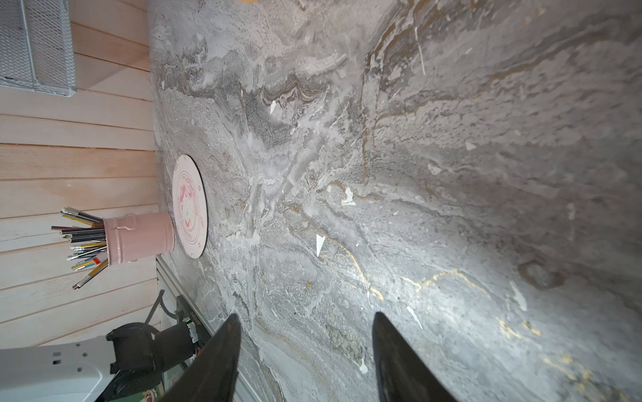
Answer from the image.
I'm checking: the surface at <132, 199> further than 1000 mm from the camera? no
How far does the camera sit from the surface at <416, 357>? 70 mm
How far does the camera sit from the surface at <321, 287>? 201 mm
